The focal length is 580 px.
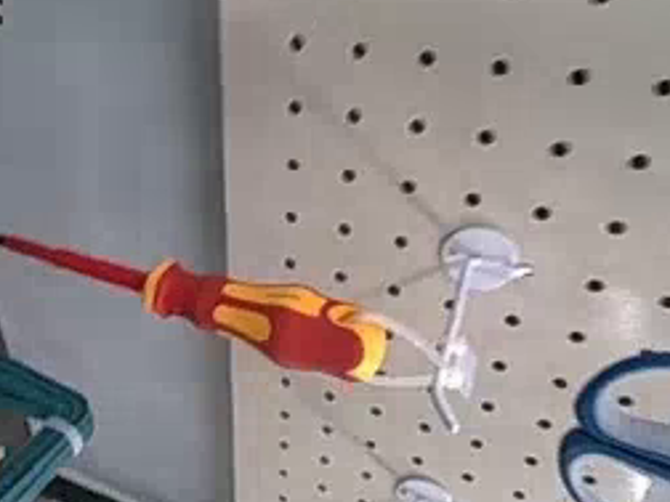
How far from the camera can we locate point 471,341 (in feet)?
0.976

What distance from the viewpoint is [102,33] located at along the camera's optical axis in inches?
12.36

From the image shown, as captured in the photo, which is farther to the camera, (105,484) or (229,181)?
(105,484)

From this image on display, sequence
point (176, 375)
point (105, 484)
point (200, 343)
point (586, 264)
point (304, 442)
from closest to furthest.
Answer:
point (586, 264), point (304, 442), point (200, 343), point (176, 375), point (105, 484)

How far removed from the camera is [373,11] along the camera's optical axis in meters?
0.236

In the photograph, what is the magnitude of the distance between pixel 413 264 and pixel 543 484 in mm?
149

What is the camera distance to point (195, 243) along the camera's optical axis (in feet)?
1.200

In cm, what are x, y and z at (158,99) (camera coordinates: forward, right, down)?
(32.3, -10.2, -8.8)

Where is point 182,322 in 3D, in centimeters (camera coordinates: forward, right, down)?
(40.7, -11.0, 5.2)

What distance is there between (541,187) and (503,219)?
0.070ft

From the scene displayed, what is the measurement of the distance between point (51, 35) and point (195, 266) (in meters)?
0.166

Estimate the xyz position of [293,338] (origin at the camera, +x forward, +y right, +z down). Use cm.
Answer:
(21.0, -1.5, 3.2)

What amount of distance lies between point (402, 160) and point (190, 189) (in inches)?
5.72

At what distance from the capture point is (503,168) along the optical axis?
250 mm

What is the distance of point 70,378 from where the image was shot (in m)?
0.496

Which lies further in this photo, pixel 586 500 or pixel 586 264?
pixel 586 264

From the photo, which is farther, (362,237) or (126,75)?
(126,75)

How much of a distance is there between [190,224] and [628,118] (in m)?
0.245

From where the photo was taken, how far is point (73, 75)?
1.098ft

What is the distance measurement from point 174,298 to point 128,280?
1.04 inches

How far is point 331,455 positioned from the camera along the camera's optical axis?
37.7cm

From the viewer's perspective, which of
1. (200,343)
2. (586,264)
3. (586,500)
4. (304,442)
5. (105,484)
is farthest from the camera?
(105,484)

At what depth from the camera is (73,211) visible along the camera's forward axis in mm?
391
